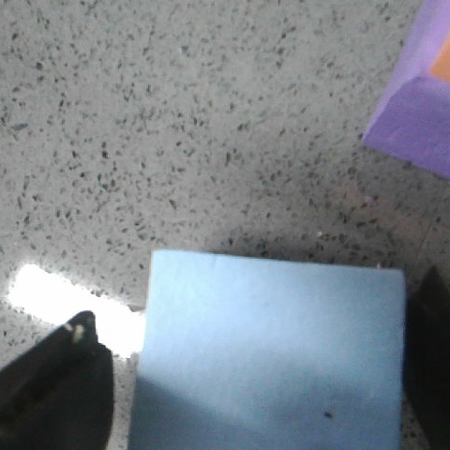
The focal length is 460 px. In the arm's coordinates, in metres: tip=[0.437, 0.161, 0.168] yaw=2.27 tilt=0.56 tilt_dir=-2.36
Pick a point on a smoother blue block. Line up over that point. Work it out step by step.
Smoother blue block: pixel (274, 355)
Spot straight below the gripper: (254, 340)
Error right in the picture ≈ 0.005 m
Error up in the picture ≈ -0.003 m
Picture right, in the arm's axes = (cos(yaw), sin(yaw)) = (cos(2.27), sin(2.27)) = (-0.644, 0.765)
Picture up, in the arm's axes = (-sin(yaw), cos(yaw)) = (-0.765, -0.644)
Move = error right * picture right + error up * picture up = 0.005 * (-0.644, 0.765) + (-0.003) * (-0.765, -0.644) = (-0.001, 0.006) m
New position = tip + move = (0.437, 0.161) + (-0.001, 0.006) = (0.436, 0.167) m
Length of the move = sqrt((-0.001)^2 + 0.006^2) = 0.006 m
Lined up before moving (within 0.02 m)? 0.006 < 0.02, so yes
